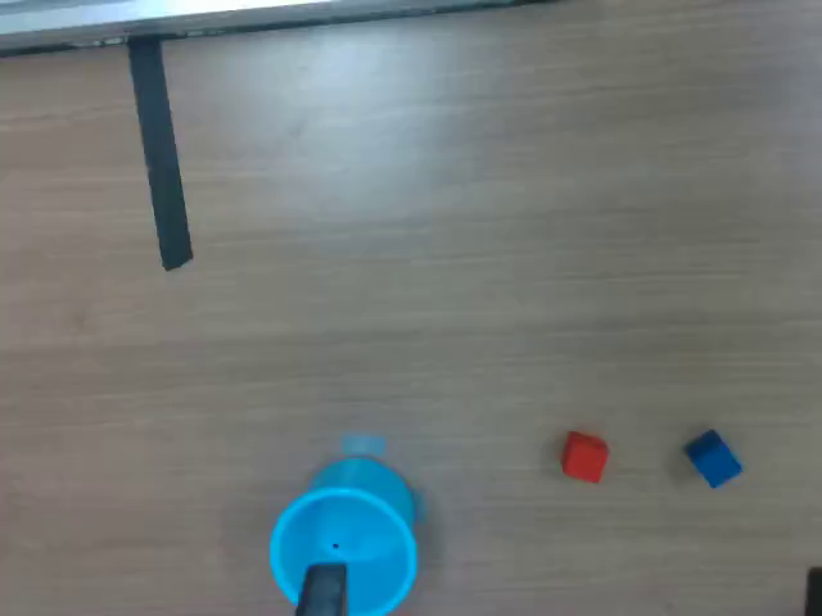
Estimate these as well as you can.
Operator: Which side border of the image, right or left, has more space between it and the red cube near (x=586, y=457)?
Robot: Left.
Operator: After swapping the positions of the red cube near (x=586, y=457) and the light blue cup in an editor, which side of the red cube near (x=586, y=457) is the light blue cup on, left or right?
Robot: Right.
